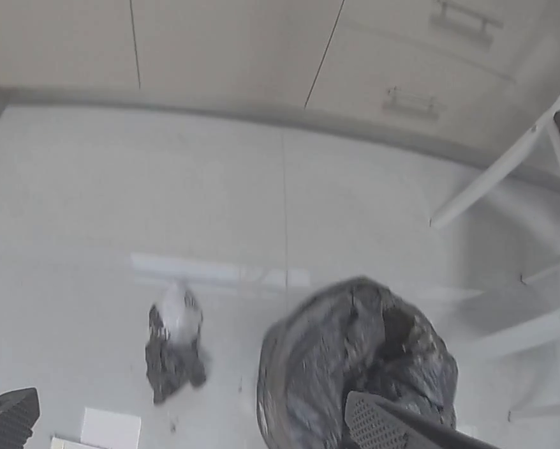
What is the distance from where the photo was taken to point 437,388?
379 mm

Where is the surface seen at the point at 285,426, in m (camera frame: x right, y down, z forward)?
(0.015, 0.208, 0.316)

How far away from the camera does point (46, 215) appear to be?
577 millimetres

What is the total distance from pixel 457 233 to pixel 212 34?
0.751 metres

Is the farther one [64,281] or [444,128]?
[444,128]

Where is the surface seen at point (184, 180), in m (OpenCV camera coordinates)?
(-0.206, -0.099, 0.708)

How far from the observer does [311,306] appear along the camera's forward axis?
385 millimetres

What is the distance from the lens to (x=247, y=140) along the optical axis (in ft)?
2.662

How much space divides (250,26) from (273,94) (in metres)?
0.176

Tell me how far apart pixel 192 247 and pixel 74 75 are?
469 mm

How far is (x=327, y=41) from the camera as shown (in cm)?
61.1

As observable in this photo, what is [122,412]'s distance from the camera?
0.460 meters

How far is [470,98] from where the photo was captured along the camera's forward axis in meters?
0.734

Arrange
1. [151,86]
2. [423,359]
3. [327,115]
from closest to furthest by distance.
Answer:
1. [423,359]
2. [151,86]
3. [327,115]

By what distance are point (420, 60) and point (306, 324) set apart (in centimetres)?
58.9

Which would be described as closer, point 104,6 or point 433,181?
point 104,6

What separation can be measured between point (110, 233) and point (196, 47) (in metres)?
0.412

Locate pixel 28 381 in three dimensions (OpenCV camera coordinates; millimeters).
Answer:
(-422, 280, 427)

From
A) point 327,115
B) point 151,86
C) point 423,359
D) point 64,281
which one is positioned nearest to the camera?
point 423,359

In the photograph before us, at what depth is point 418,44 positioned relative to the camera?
617 mm

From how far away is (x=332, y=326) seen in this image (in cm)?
36.3

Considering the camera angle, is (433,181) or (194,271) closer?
(194,271)

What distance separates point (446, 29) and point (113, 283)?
0.803 metres
